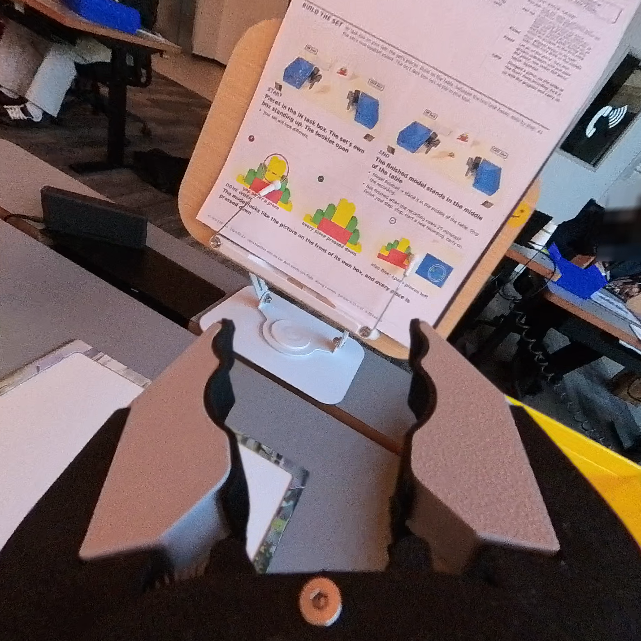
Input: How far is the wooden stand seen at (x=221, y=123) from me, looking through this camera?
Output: 409 millimetres
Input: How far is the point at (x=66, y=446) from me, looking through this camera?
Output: 315 millimetres
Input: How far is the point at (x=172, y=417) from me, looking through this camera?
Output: 85 millimetres
